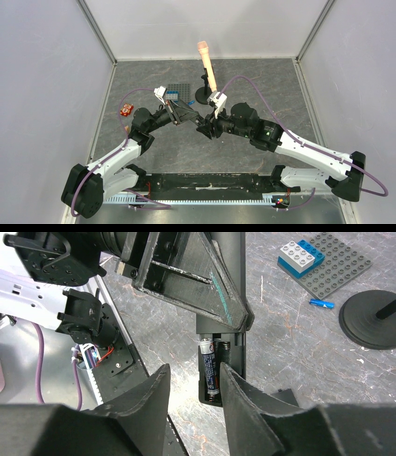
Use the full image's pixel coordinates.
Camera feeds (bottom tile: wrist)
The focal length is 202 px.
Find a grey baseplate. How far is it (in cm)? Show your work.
Pixel: (336, 269)
Endpoints: (298, 283), (348, 246)
Size in the image = sqrt((348 - 298)^2 + (283 - 246)^2) = 62 px
Real size: about 13.1 cm
Distance from the camera = focal length * real size / size in the image = 202 * 13.1 / 62 = 42.7 cm
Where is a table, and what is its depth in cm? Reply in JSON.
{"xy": [289, 349], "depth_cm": 38.9}
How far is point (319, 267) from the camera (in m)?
0.422
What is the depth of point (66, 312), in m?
0.356
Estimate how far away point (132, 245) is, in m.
0.150
